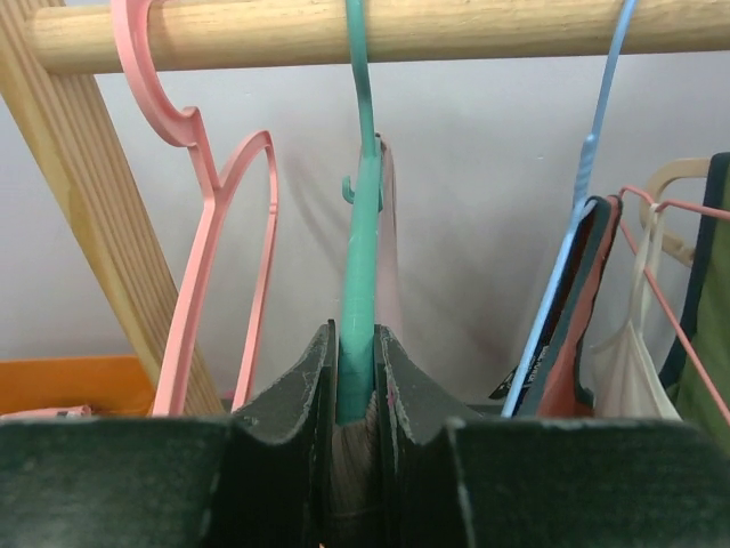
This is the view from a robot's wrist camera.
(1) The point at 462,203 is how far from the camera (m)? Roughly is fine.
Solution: The point at 462,203 appears at a camera distance of 0.51 meters.
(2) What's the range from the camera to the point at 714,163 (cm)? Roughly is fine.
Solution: The point at 714,163 sits 33 centimeters from the camera.
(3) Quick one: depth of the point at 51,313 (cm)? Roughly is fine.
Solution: The depth of the point at 51,313 is 68 centimeters.
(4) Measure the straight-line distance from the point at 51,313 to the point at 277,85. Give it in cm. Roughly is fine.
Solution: Measured in 3D, the distance from the point at 51,313 to the point at 277,85 is 52 centimeters.
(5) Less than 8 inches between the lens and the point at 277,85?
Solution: No
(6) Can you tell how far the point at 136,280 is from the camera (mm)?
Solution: The distance from the camera to the point at 136,280 is 280 millimeters.
